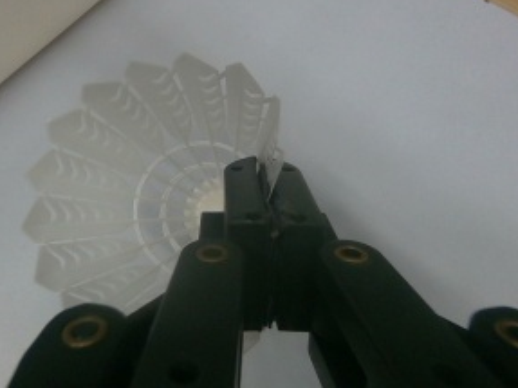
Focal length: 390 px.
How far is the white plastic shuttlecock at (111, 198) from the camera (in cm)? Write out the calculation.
Real span ≈ 12.7 cm
Edge pixels: (34, 277), (242, 66)
Span in pixels = √((242 − 34)² + (277 − 66)²) = 296 px
Depth = focal length × real span / span in pixels = 390 × 12.7 / 296 = 16.7 cm
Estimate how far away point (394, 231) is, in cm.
16.5
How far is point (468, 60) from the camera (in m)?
0.198
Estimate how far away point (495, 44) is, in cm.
20.3
